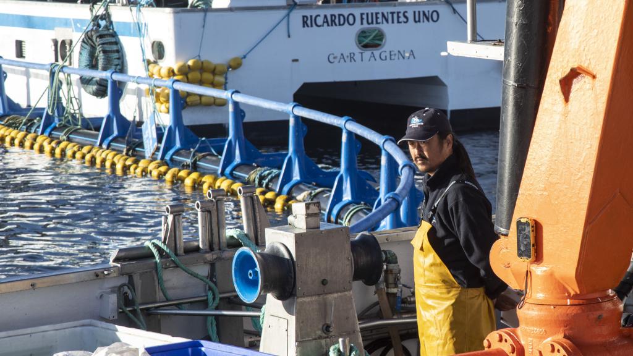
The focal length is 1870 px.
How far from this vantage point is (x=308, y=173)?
24101 mm

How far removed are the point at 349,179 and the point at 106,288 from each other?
35.4 ft

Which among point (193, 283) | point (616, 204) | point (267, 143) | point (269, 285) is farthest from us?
point (267, 143)

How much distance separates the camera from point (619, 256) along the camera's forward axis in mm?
6025

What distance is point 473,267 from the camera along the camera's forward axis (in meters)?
7.88

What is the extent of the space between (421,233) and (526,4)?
167 cm

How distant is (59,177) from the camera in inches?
1125

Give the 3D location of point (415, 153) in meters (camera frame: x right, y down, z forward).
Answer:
(0.43, -0.11, 8.16)

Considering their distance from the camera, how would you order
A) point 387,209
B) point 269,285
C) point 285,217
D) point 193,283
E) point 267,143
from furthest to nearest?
1. point 267,143
2. point 285,217
3. point 387,209
4. point 193,283
5. point 269,285

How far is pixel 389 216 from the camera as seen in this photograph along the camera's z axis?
56.8ft

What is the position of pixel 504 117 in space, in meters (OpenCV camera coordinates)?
(0.71, -0.23, 7.08)

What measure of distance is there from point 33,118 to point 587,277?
3107 centimetres

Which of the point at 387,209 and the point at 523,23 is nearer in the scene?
the point at 523,23

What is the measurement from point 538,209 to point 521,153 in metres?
0.87

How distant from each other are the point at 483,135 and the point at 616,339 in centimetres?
3309

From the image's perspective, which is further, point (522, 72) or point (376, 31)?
point (376, 31)

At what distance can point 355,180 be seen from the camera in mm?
21039

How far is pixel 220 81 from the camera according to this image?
34.8 m

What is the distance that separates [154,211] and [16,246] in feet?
11.0

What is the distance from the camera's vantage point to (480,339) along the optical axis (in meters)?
7.98

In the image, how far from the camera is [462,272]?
310 inches

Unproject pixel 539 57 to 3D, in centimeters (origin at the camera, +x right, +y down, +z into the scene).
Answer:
(80, -43, 673)

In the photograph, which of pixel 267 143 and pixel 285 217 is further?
pixel 267 143
